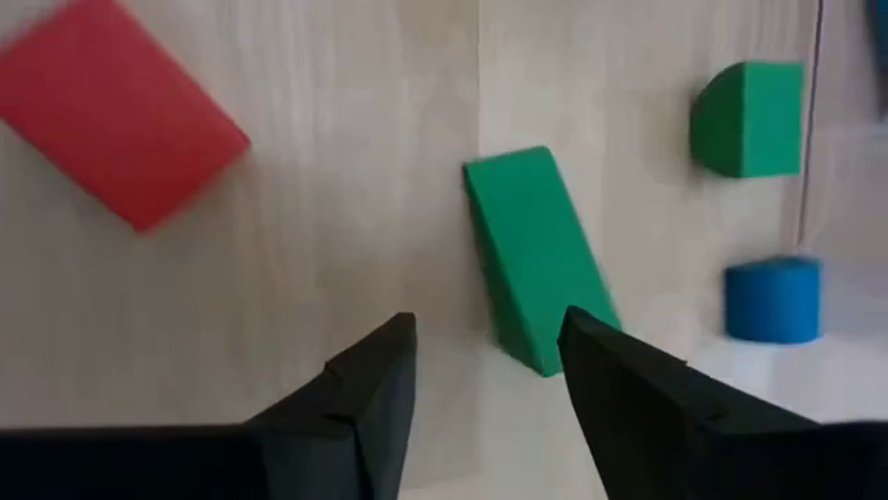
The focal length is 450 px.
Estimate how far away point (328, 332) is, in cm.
12.6
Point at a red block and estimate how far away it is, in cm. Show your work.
Pixel: (121, 131)
Opposite edges: (52, 162), (167, 51)
Size in pixels = √((167 − 52)² + (162 − 51)²) = 160 px
Actual size ≈ 3.0 cm
Depth = focal length × actual size / size in pixels = 450 × 3.0 / 160 = 8.4 cm
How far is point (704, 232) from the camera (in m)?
0.175
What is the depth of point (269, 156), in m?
0.116
